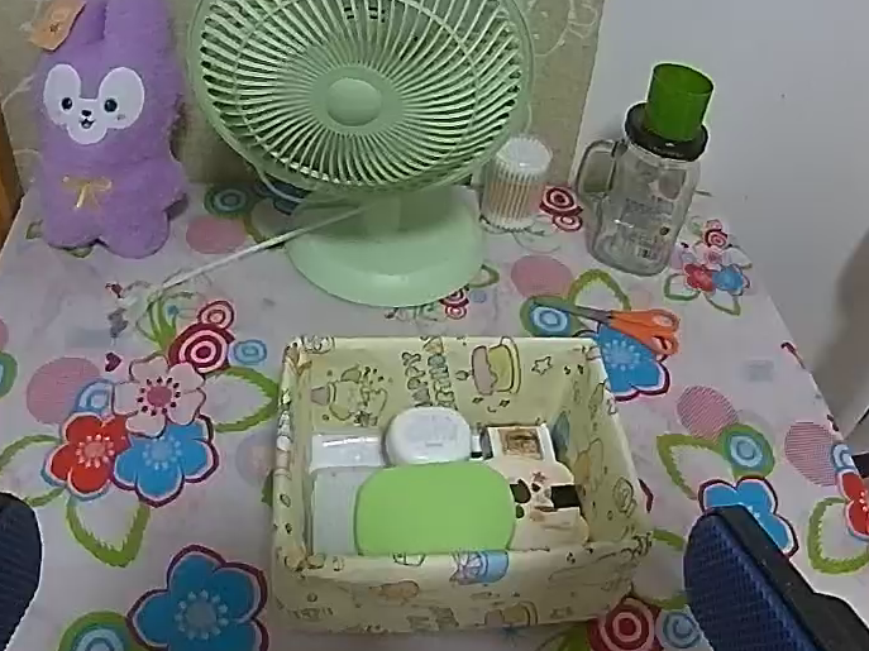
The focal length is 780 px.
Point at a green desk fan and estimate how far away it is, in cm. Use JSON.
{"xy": [358, 52], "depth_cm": 44.1}
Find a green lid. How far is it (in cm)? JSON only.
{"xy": [681, 91], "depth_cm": 58.0}
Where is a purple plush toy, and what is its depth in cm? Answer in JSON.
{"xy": [111, 177], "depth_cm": 62.4}
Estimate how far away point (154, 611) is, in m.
0.43
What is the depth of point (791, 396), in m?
0.58
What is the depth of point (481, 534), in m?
0.42
